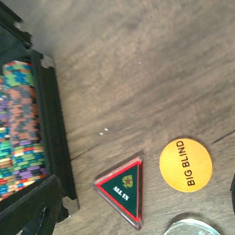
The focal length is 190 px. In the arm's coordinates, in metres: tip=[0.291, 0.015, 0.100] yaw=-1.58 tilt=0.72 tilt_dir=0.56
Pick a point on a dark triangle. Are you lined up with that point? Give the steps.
Dark triangle: at (122, 188)
Where the gripper would land if lowered vertically: (185, 169)
Error right in the image: about -0.064 m
Error up in the image: about -0.023 m
Image right, in the arm's axes = (cos(yaw), sin(yaw)) = (cos(-1.58), sin(-1.58)) = (-0.009, -1.000)
Image up, in the arm's axes = (-sin(yaw), cos(yaw)) = (1.000, -0.009)
Move = error right * image right + error up * image up = -0.064 * (-0.009, -1.000) + (-0.023) * (1.000, -0.009) = (-0.022, 0.064) m
Target = tip + move = (0.291, 0.015) + (-0.022, 0.064) = (0.269, 0.079) m
Distance to move = sqrt((-0.022)^2 + 0.064^2) = 0.068 m
Lined up (within 0.02 m)? 0.068 >= 0.02, so no
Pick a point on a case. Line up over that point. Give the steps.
Case: at (51, 123)
Where the gripper would land if lowered vertically: (185, 169)
Error right in the image: about -0.152 m
Error up in the image: about 0.046 m
Image right, in the arm's axes = (cos(yaw), sin(yaw)) = (cos(-1.58), sin(-1.58)) = (-0.009, -1.000)
Image up, in the arm's axes = (-sin(yaw), cos(yaw)) = (1.000, -0.009)
Move = error right * image right + error up * image up = -0.152 * (-0.009, -1.000) + 0.046 * (1.000, -0.009) = (0.047, 0.152) m
Target = tip + move = (0.291, 0.015) + (0.047, 0.152) = (0.338, 0.167) m
Distance to move = sqrt(0.047^2 + 0.152^2) = 0.159 m
Lined up before the move (within 0.02 m)? 0.159 >= 0.02, so no
